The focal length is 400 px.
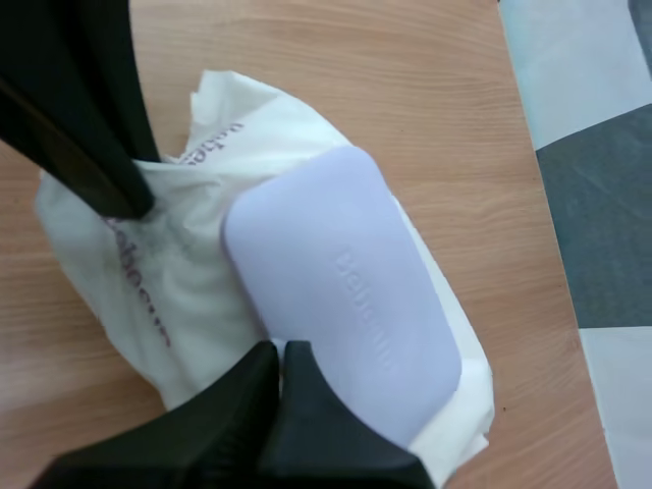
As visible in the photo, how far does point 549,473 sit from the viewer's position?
0.853 ft

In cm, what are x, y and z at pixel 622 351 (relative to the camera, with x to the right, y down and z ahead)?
(22.0, 7.7, 29.2)

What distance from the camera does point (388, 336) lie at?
0.112 meters

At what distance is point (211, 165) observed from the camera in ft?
0.369

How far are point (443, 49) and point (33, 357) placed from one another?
0.317 meters

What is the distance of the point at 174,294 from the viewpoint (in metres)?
0.113

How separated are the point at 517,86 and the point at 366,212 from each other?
0.963 feet

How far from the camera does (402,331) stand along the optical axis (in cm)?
11.5

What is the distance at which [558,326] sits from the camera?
30.1cm

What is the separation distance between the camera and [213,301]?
0.110m

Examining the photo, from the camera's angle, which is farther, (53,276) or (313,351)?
(53,276)

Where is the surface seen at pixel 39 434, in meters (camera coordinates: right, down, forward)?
(-0.112, 0.072, 0.152)

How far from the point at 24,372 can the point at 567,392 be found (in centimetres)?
32.8

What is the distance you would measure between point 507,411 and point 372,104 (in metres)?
0.218

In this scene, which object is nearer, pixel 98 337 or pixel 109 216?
pixel 109 216

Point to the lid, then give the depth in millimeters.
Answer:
(346, 276), 110 millimeters

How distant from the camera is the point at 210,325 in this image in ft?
0.363

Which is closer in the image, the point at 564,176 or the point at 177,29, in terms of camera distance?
the point at 177,29
